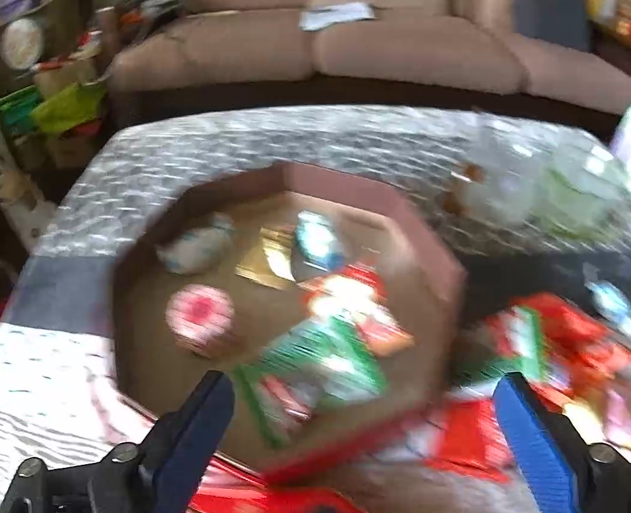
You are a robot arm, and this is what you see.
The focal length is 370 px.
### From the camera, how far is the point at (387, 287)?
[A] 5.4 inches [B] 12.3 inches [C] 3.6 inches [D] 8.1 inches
B

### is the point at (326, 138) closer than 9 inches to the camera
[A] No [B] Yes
A

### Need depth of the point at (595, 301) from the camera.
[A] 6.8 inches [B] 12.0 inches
B

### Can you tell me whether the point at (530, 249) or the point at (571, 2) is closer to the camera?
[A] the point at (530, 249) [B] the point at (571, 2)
A

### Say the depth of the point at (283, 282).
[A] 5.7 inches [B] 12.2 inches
B

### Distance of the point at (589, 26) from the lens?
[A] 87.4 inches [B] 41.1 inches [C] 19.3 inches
B

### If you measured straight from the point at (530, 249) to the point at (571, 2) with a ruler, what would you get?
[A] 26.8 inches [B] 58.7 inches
B

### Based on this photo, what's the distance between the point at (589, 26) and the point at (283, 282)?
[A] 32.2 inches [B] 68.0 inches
B

